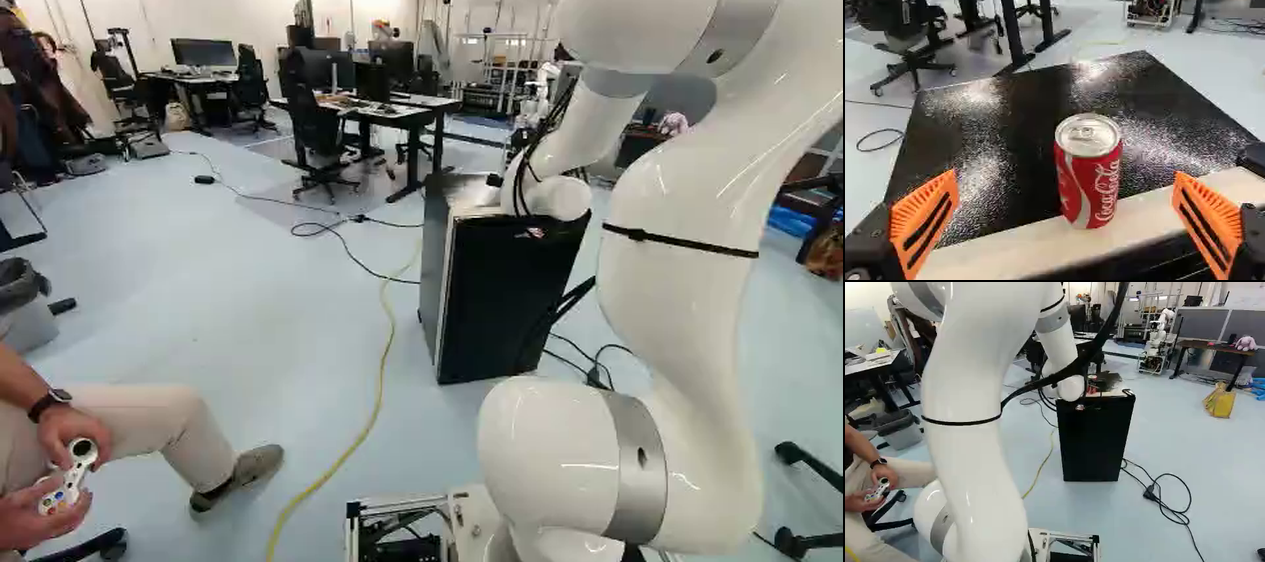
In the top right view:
Question: Could you tell me whether the red drink can at (x=1090, y=178) would fit into a gap 0.02 metres wide? Write 1 for yes and 0 for no.
Answer: 0

Question: The length of the red drink can at (x=1090, y=178) is what (meters)?
Answer: Approx. 0.113 metres.

Question: The fridge at (x=1002, y=132) or the red drink can at (x=1090, y=178), which one's closer?
Answer: The red drink can.

